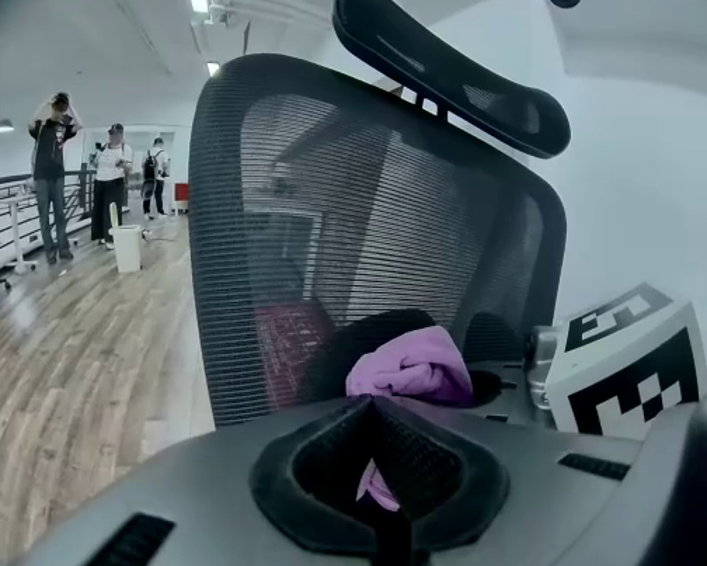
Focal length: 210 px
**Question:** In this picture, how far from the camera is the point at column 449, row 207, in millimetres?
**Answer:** Somewhere near 213 mm.

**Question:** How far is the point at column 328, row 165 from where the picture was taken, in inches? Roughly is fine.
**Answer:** Around 7 in.

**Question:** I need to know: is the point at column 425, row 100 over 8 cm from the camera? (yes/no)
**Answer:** Yes

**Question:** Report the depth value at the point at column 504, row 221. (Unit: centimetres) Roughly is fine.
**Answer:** Somewhere near 25 cm.

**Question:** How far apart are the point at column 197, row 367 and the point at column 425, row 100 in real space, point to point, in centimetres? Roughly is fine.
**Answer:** It's about 130 cm.

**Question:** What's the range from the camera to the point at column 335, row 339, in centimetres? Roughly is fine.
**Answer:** About 16 cm.

